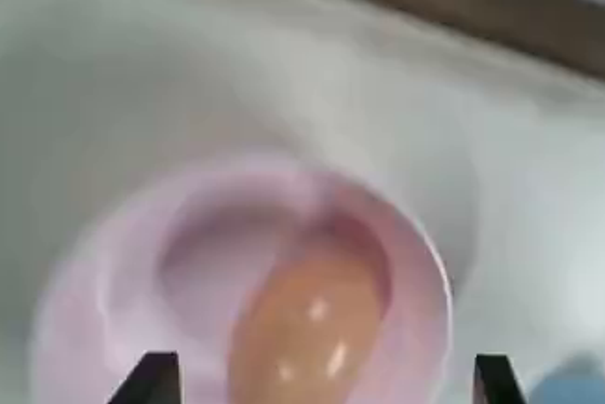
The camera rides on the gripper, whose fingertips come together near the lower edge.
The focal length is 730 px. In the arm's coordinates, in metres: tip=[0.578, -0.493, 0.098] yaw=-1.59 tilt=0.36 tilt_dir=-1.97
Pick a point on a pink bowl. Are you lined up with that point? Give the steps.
Pink bowl: at (103, 272)
Spot straight below the gripper: (269, 262)
Offset right in the picture ≈ -0.047 m
Offset up in the picture ≈ 0.005 m
Picture right, in the arm's axes = (cos(yaw), sin(yaw)) = (cos(-1.59), sin(-1.59)) = (-0.019, -1.000)
Picture up, in the arm's axes = (-sin(yaw), cos(yaw)) = (1.000, -0.019)
Move = offset right · picture right + offset up · picture up = -0.047 · (-0.019, -1.000) + 0.005 · (1.000, -0.019) = (0.006, 0.047) m
Goal = tip + move = (0.578, -0.493) + (0.006, 0.047) = (0.584, -0.446) m
Length of the move = √(0.006² + 0.047²) = 0.047 m
Lined up (within 0.02 m)? 0.047 ≥ 0.02, so no
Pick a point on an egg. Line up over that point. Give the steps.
Egg: at (304, 339)
Spot straight below the gripper: (269, 262)
Offset right in the picture ≈ 0.006 m
Offset up in the picture ≈ -0.018 m
Picture right, in the arm's axes = (cos(yaw), sin(yaw)) = (cos(-1.59), sin(-1.59)) = (-0.019, -1.000)
Picture up, in the arm's axes = (-sin(yaw), cos(yaw)) = (1.000, -0.019)
Move = offset right · picture right + offset up · picture up = 0.006 · (-0.019, -1.000) + (-0.018) · (1.000, -0.019) = (-0.018, -0.006) m
Goal = tip + move = (0.578, -0.493) + (-0.018, -0.006) = (0.560, -0.499) m
Length of the move = √((-0.018)² + (-0.006)²) = 0.019 m
Already lined up (within 0.02 m)? 0.019 < 0.02, so yes
